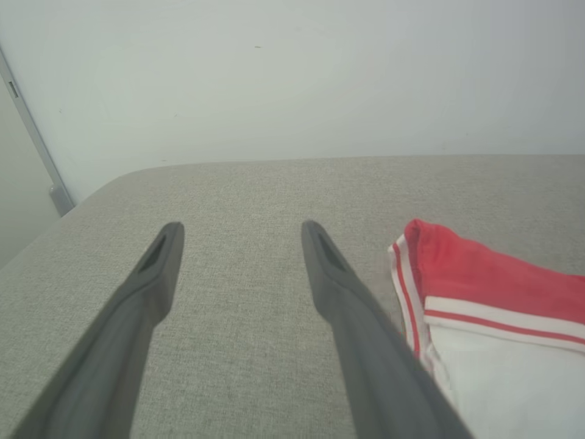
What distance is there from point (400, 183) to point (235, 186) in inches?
8.55

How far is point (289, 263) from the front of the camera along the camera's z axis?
278 millimetres

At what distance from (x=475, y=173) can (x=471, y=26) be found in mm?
326

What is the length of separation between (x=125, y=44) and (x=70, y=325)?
614 mm

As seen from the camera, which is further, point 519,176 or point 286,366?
point 519,176

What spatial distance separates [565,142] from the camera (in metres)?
0.644

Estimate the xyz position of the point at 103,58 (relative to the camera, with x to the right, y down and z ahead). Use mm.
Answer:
(-422, -365, 602)

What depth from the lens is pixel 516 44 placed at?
554 millimetres

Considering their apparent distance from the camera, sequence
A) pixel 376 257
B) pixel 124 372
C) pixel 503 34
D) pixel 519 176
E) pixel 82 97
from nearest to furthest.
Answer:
pixel 124 372, pixel 376 257, pixel 519 176, pixel 503 34, pixel 82 97

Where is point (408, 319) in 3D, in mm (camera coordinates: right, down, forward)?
(83, 72, 226)

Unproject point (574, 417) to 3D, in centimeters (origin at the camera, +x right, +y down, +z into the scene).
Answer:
(15.1, 10.6, 16.7)

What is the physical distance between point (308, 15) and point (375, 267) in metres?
0.504

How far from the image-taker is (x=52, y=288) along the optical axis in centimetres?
27.0

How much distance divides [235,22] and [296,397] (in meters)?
0.626

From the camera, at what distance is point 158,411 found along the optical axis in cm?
18.2

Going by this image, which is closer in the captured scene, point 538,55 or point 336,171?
point 336,171

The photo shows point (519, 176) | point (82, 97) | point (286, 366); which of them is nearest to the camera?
point (286, 366)

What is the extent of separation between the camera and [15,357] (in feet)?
0.688

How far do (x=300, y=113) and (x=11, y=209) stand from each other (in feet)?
2.479

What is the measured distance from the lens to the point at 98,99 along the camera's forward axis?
0.657m

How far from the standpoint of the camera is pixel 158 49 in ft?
1.927

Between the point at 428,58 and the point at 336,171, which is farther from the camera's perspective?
the point at 428,58

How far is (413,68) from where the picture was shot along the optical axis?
584mm
